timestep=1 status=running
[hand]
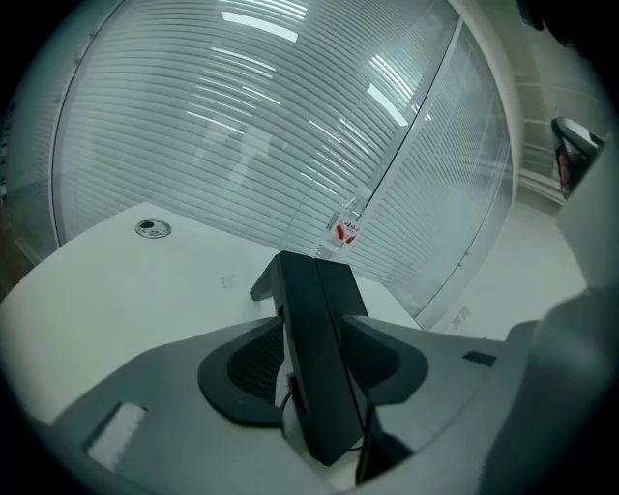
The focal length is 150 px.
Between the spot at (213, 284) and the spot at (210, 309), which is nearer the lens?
The spot at (210, 309).
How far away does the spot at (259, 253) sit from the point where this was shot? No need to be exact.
332 mm.
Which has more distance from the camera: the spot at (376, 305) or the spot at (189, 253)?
The spot at (376, 305).
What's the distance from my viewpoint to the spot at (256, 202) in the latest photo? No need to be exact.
337 mm.
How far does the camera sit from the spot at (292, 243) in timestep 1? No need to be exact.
417 mm.
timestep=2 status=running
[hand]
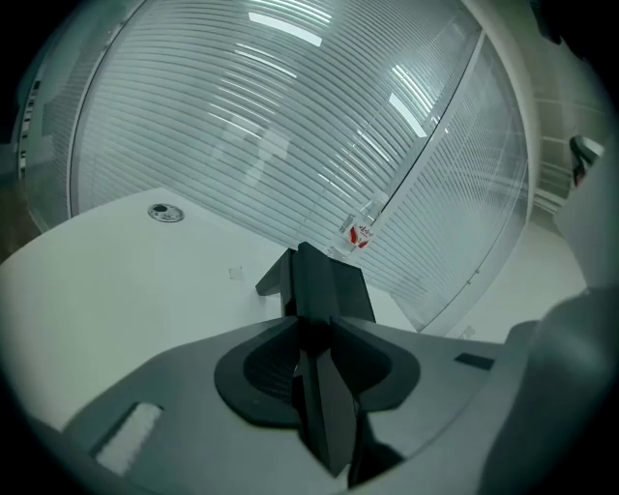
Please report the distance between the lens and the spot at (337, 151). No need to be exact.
311 mm.
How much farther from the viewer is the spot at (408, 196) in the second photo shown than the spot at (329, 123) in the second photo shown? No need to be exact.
117 mm.
